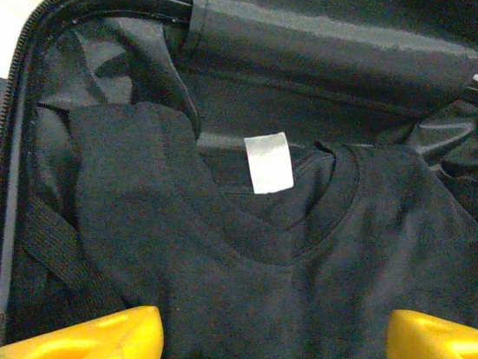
1. To close the sideways distance to the black strap near column 61, row 260, should the arm shift left or right as seen by the wrist camera?
Left.
2. Does a push to the left in the image carry the white label near column 267, row 162 away from or toward the black strap near column 61, row 260?
Toward.
3. In top-left-origin pixel coordinates, would checking whether the y of the black strap near column 61, row 260 is below the y of the white label near column 267, row 162 numerically return true?
No.
